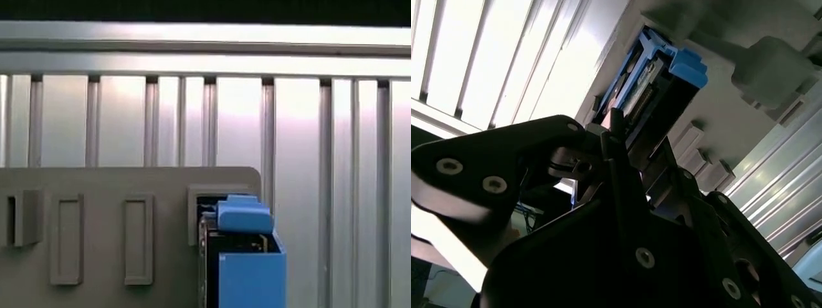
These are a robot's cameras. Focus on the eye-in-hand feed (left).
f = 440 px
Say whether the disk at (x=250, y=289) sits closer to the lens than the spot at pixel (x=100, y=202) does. yes
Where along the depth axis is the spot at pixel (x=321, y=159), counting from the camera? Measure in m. From where the picture was taken, the spot at pixel (x=321, y=159) is about 0.294 m away.
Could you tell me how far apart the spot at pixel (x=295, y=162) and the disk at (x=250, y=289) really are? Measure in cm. The real-world distance between the spot at pixel (x=295, y=162) and the disk at (x=250, y=289) is approximately 17.9 cm.
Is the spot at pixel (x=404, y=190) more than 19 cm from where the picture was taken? yes
